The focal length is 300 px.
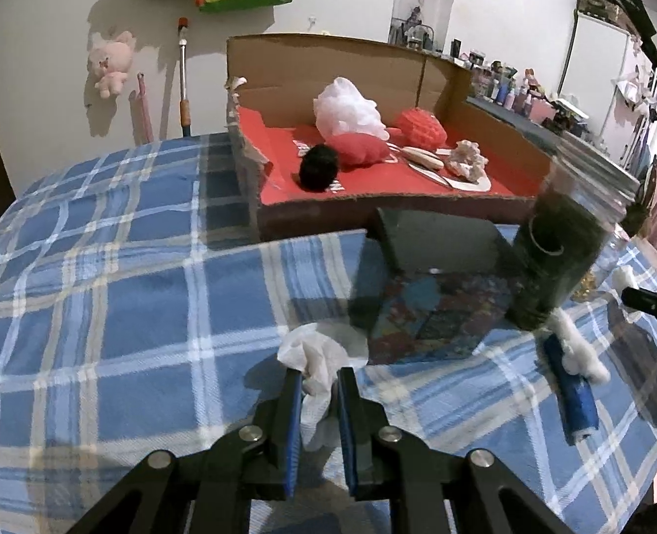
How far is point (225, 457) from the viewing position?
0.207 ft

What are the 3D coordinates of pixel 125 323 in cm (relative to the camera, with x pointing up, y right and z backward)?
(-2.9, -11.4, -13.9)

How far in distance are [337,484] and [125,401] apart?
0.104 m

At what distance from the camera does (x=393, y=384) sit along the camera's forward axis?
5.22 inches

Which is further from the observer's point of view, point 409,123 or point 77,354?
point 409,123

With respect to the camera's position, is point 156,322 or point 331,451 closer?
point 331,451

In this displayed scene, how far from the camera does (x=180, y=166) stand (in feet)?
0.930

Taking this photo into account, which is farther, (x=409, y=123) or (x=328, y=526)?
(x=409, y=123)

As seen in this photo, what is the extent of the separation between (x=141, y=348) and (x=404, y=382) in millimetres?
134

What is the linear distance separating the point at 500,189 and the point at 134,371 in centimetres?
41.2

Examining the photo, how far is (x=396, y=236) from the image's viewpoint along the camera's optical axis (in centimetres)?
11.4

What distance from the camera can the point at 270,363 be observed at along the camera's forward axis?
0.136 m

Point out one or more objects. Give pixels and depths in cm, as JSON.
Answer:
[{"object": "dark tin", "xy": [437, 283], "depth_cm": 10.5}, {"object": "crumpled white tissue", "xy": [318, 356], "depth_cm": 12.0}]

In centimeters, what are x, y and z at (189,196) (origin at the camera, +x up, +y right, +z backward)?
(6.3, -11.8, -23.7)

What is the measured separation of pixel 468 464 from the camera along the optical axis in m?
0.059

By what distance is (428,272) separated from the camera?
102 millimetres

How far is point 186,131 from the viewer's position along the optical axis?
879 mm

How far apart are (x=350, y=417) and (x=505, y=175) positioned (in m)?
0.401
